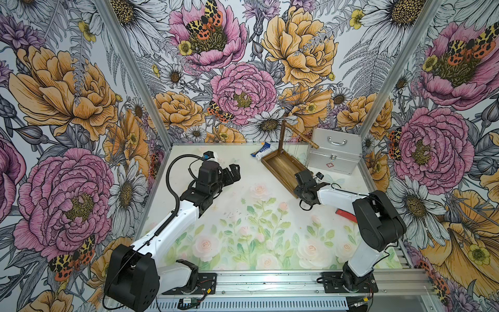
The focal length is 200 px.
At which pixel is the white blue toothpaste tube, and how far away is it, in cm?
(263, 151), 115.8 cm
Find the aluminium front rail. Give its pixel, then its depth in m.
(263, 284), 0.769 m
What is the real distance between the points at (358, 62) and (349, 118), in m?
0.33
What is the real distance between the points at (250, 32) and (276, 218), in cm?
81.5
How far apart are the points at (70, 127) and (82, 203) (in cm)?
24.3
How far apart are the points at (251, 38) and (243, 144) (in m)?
0.60
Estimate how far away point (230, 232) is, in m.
0.88
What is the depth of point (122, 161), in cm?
84.5
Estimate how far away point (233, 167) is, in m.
0.75
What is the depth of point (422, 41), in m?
0.79
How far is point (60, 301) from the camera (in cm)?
57.5
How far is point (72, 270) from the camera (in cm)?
61.0
